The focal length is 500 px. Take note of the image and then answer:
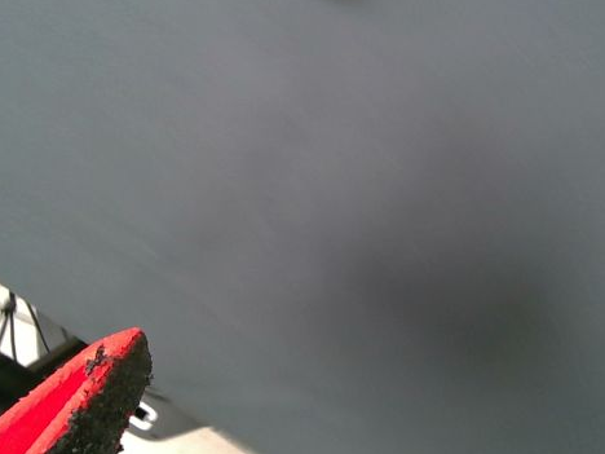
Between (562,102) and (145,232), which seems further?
(145,232)

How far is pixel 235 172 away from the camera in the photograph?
260 mm

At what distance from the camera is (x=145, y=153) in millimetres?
265

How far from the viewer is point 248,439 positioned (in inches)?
12.13

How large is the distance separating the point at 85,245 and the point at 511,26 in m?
0.247

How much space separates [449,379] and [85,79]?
9.79 inches

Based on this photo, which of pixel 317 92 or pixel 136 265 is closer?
pixel 317 92

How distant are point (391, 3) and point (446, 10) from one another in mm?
25

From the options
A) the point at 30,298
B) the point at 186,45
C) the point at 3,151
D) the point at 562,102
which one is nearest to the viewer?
the point at 562,102

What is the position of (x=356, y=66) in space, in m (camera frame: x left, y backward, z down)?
(-0.026, -0.232, -0.076)

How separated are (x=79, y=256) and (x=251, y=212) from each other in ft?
0.337

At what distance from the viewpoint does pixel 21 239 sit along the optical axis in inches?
11.45

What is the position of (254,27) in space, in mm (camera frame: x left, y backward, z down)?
(23, -234, -94)

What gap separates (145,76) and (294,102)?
7.4 cm

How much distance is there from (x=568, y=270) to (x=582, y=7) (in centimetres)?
12.6

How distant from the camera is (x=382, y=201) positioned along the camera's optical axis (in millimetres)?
251

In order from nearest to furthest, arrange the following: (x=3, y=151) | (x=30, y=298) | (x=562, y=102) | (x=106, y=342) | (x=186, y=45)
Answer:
(x=106, y=342), (x=562, y=102), (x=186, y=45), (x=3, y=151), (x=30, y=298)

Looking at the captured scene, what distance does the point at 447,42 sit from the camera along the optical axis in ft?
0.723

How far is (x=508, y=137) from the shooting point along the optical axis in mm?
228

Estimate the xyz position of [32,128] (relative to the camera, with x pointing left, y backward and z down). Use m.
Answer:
(0.139, -0.269, -0.051)

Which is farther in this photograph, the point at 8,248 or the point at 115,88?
the point at 8,248

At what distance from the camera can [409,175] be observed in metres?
0.244

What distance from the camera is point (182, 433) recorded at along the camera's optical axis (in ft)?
3.488
